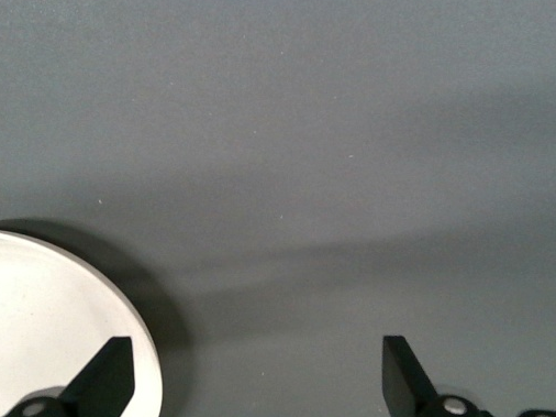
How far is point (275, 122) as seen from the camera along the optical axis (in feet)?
0.770

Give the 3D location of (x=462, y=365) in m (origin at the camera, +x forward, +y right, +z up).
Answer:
(0.286, 0.124, -0.106)

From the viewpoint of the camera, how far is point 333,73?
0.224 m

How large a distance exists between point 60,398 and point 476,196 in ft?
0.736

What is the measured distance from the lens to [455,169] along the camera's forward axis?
0.787 ft

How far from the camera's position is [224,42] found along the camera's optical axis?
8.70 inches

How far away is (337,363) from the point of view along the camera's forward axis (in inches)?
11.36

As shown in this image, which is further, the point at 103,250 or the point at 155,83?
the point at 103,250

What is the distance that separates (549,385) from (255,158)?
25.2cm

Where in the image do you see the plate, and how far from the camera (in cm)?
(0, 332), 28.8 cm

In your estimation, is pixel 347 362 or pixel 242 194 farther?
pixel 347 362

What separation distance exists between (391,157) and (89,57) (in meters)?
0.174

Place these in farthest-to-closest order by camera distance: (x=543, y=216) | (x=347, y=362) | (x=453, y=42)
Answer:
(x=347, y=362)
(x=543, y=216)
(x=453, y=42)

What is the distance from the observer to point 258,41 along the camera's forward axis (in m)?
0.220

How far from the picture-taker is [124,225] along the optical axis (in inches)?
10.22

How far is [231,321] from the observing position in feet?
0.920

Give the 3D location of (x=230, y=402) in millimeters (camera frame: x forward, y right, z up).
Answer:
(303, -34, -137)

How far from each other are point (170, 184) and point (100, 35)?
0.088 metres
